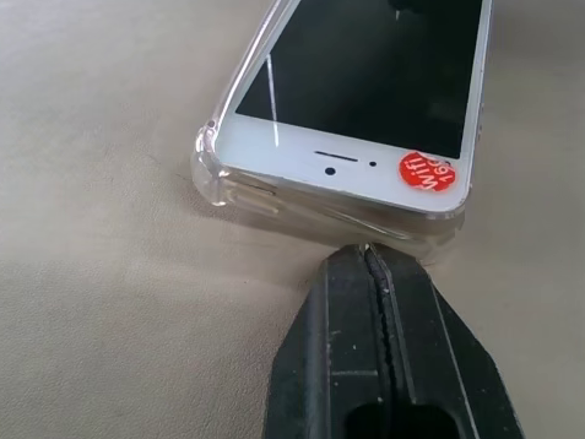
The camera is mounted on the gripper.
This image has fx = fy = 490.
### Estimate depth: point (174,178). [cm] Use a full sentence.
From the lens, point (174,178) is about 11.8 centimeters away.

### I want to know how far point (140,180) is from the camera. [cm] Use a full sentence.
Point (140,180) is at a depth of 11.8 centimeters.

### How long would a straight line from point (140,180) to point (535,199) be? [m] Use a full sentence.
The Euclidean distance from point (140,180) to point (535,199) measures 0.094 meters.

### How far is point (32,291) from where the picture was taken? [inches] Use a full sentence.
Along the camera's viewing axis, point (32,291) is 3.9 inches out.

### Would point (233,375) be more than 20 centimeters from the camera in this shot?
No.

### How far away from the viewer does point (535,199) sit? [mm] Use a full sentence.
The distance from the camera to point (535,199) is 112 millimeters.

